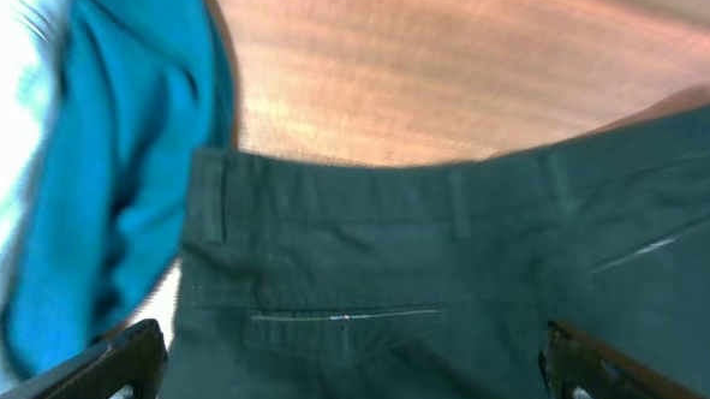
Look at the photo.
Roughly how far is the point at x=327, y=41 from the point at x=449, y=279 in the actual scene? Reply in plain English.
About 19 centimeters.
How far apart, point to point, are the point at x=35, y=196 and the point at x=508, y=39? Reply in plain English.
32 centimeters or so.
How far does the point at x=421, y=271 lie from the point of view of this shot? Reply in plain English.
27 centimeters.
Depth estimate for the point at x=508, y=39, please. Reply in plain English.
Its depth is about 29 centimeters.
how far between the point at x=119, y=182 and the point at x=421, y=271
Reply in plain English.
Just about 20 centimeters.
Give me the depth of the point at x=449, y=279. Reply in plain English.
The point at x=449, y=279 sits about 28 centimeters away.
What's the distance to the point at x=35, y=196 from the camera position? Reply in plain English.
Estimated at 21 centimeters.
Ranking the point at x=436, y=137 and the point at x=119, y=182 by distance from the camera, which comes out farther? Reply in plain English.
The point at x=436, y=137 is further.
